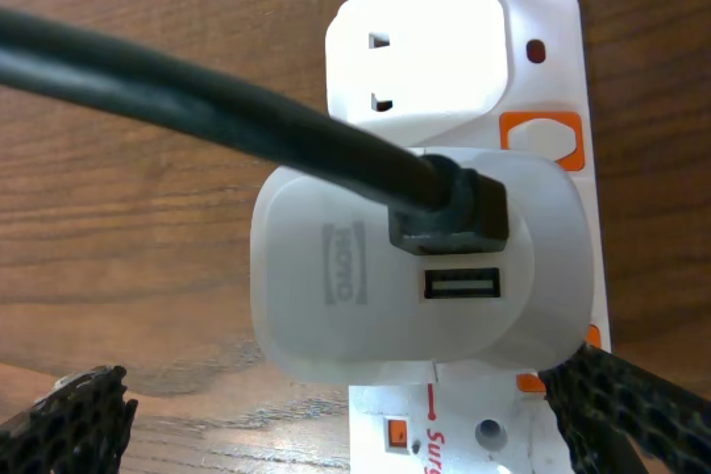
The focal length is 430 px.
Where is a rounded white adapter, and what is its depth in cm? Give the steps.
Location: (378, 315)
Edge pixels: (251, 287), (590, 247)
Size in pixels = sqrt((590 - 251)**2 + (287 - 247)**2) = 341 px
Physical size ~ 6.6 cm
Depth = focal length * physical size / size in pixels = 430 * 6.6 / 341 = 8.3 cm
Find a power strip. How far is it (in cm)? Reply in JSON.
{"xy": [457, 71], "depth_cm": 11.1}
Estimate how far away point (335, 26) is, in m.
0.121
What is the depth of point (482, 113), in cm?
11.0
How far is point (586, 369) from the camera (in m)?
0.079
